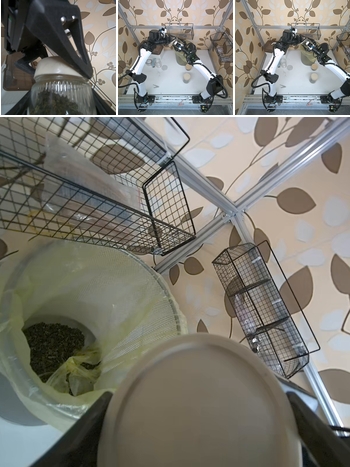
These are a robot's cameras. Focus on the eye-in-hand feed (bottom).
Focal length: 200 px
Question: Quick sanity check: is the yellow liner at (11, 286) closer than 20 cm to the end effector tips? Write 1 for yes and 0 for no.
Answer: 0

